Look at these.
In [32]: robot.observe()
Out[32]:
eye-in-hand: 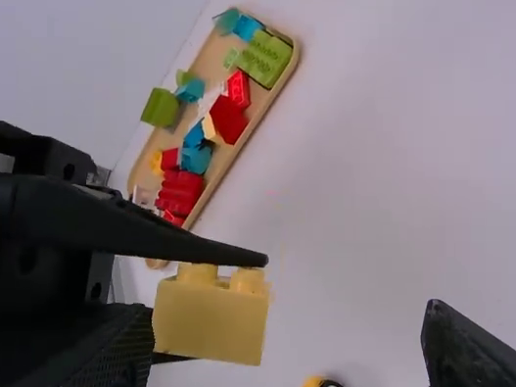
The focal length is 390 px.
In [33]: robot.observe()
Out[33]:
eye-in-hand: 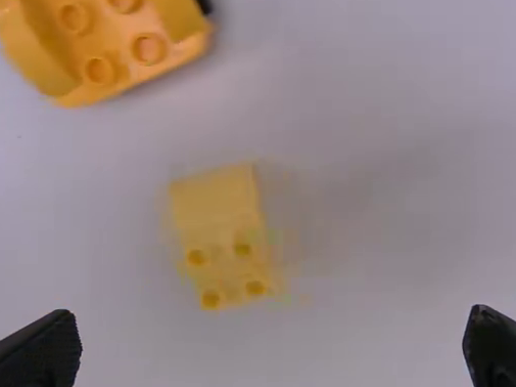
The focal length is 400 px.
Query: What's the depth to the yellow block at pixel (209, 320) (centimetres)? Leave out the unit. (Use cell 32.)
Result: 11.2
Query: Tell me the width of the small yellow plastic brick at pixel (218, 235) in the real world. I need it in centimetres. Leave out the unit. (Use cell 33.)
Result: 3.1
